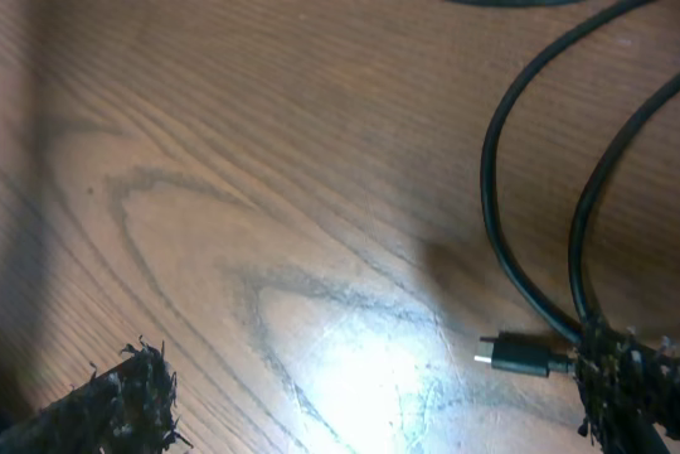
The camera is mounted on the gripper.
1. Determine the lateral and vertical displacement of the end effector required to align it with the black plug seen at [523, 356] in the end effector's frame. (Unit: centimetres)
Right: 6.0 cm; down: 3.6 cm
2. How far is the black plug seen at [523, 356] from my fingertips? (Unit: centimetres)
About 8.4 cm
